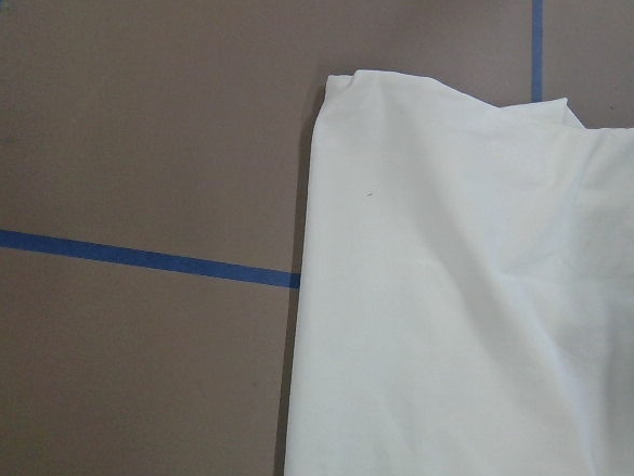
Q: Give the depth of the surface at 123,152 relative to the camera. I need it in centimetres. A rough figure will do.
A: around 32 cm
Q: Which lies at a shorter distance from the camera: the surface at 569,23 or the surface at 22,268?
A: the surface at 22,268
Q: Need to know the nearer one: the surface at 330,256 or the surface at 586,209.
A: the surface at 330,256
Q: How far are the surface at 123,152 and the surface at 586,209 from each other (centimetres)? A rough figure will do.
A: around 35 cm
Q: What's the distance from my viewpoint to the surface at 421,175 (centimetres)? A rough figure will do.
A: around 36 cm
